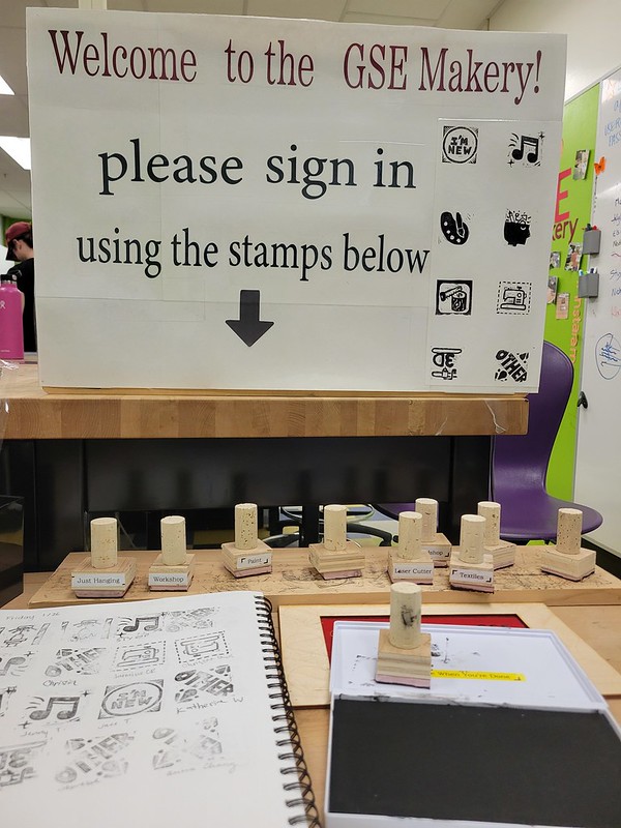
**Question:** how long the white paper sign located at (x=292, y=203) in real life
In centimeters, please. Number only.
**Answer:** 46.7

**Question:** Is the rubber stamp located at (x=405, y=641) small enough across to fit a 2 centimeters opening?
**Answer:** no

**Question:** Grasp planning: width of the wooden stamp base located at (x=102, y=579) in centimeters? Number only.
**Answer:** 5.4

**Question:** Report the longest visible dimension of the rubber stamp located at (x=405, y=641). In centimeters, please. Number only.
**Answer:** 7.2

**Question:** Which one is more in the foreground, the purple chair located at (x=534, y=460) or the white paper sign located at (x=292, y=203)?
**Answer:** white paper sign

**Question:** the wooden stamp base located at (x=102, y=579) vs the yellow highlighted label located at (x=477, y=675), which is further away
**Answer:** wooden stamp base

